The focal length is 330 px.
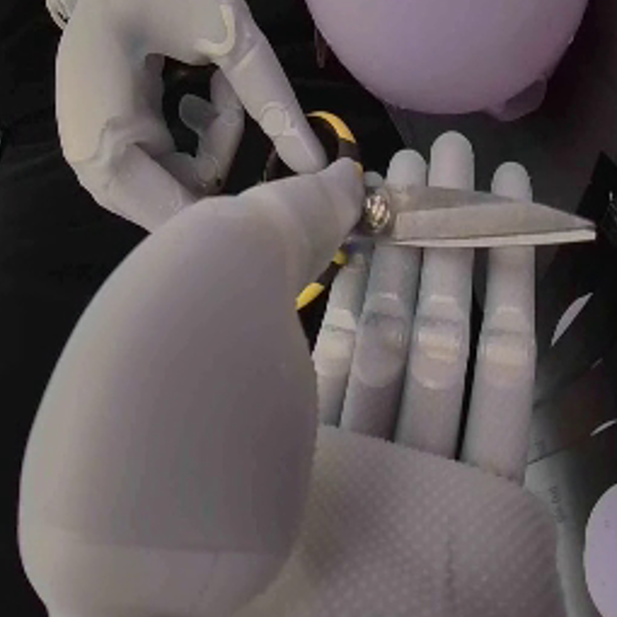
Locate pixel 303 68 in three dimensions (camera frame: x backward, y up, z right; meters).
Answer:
(-1.096, 0.715, -0.005)

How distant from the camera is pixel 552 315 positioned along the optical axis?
18.0cm

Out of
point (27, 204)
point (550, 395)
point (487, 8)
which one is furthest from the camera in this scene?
point (27, 204)

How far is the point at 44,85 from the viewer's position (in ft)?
3.320

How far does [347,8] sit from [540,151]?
150mm

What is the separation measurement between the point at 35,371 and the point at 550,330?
2.920 feet

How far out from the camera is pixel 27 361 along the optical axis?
0.602 metres

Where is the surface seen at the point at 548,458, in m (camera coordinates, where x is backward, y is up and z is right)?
(-0.181, -0.081, 0.158)

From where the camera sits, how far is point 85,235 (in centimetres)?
80.0

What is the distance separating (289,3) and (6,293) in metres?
1.264

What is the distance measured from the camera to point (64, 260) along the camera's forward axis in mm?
758

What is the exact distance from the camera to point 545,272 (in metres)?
0.185

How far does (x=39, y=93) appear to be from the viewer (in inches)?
40.39

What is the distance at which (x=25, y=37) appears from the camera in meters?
0.837

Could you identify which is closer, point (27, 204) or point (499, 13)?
point (499, 13)

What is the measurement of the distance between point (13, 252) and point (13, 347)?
0.345 metres

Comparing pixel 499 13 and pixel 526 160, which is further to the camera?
pixel 526 160
